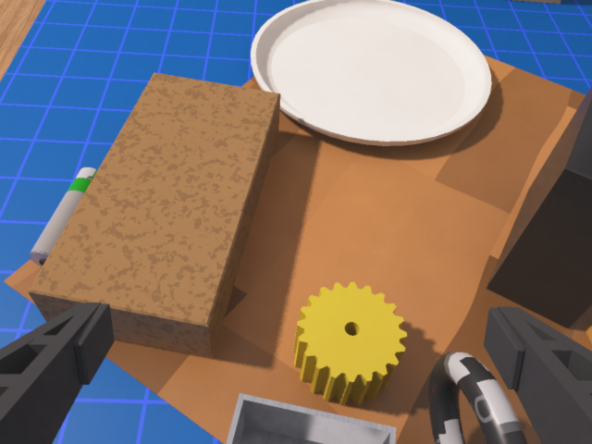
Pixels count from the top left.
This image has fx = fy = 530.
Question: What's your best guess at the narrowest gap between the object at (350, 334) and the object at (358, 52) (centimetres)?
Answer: 10 centimetres

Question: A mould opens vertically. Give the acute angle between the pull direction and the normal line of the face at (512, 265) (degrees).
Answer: 90°

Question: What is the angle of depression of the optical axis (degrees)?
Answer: 51°

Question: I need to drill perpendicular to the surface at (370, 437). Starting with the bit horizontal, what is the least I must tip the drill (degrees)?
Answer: 0°

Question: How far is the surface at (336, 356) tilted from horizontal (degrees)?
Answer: 0°

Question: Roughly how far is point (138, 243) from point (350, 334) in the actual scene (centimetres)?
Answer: 9 centimetres

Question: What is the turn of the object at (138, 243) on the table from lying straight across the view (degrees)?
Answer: 80°

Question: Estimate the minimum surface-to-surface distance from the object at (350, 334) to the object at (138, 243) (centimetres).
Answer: 3 centimetres

